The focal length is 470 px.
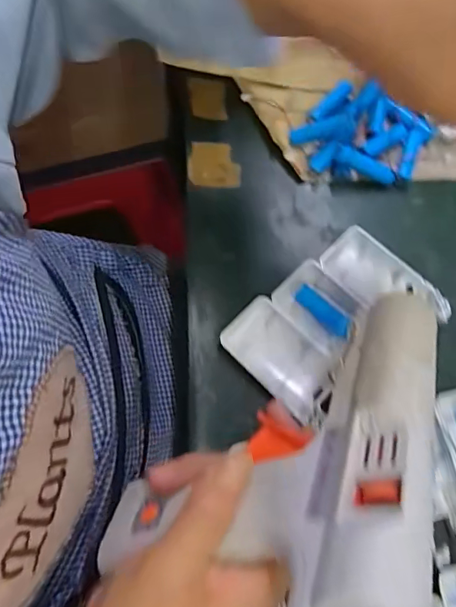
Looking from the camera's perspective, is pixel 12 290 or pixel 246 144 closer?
pixel 12 290

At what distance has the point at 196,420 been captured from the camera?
32.0 cm

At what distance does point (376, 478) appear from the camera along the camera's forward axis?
186 millimetres

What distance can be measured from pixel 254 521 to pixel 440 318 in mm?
191

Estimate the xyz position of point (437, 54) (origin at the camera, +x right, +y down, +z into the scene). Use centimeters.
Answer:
(7.7, -9.2, 15.6)

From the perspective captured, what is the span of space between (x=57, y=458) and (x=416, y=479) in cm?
19.2

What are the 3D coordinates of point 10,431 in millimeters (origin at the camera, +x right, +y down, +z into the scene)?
(-93, 54, 226)

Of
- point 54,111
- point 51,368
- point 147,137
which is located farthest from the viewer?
point 147,137

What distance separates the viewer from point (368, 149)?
355 mm

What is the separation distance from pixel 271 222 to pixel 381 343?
6.28 inches

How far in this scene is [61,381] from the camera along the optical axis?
272 mm

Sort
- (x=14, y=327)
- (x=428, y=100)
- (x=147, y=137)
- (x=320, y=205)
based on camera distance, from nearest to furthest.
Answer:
1. (x=428, y=100)
2. (x=14, y=327)
3. (x=320, y=205)
4. (x=147, y=137)

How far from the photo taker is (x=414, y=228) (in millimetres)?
348

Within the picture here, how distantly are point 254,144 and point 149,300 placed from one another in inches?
6.95

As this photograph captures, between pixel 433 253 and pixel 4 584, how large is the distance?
0.33 metres

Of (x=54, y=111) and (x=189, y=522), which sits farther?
(x=54, y=111)

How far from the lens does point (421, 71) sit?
0.17 meters

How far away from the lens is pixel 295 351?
324mm

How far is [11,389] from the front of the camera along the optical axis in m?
0.23

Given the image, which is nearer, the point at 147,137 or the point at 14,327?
the point at 14,327

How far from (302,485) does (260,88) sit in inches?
11.98

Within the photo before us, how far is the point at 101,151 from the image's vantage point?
0.62 meters

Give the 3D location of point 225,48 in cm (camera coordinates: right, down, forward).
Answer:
(-0.1, -14.4, 25.2)
